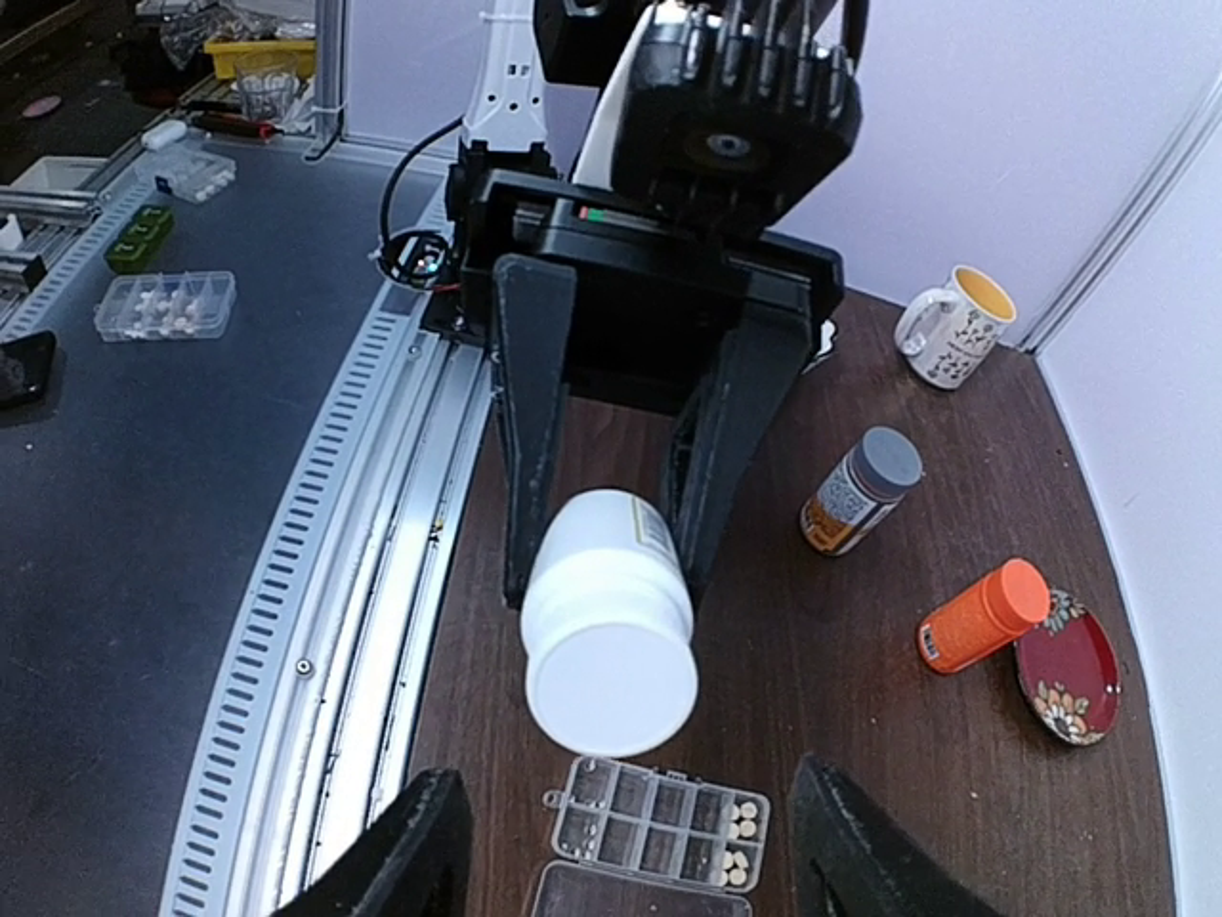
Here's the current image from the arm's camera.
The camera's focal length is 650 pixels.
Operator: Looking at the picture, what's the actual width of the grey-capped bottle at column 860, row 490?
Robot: about 5.1 cm
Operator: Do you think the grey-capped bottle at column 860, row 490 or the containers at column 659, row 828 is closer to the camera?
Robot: the containers
